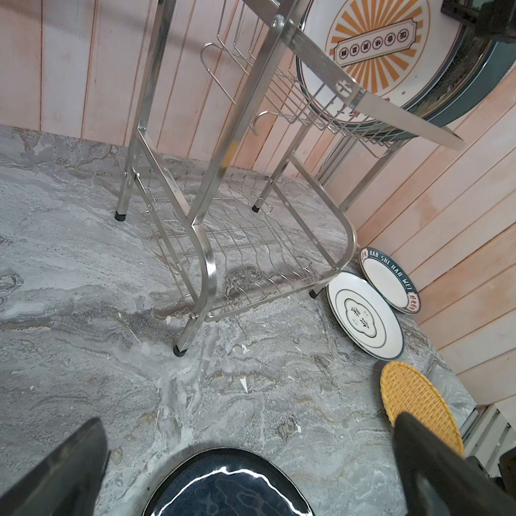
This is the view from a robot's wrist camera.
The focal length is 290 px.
Operator: Horizontally in the frame, is the hand to the right or left of the dish rack seen at (201,250)? Return JSON.
Robot: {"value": "right"}
Operator: Judging by the camera view, is the dark navy plate seen at (224,487) within 0.6 meters of the gripper's fingertips, straight-line? Return JSON.
Robot: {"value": true}
Operator: Does a 0.1 meters forward stroke of the gripper carry the fingertips past the dish rack seen at (201,250)? Return JSON.
Robot: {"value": false}
Operator: With respect to the image's vertical axis, is the dish rack seen at (201,250) displaced down or up from the dark navy plate seen at (224,487)? Return JSON.
Robot: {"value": "up"}
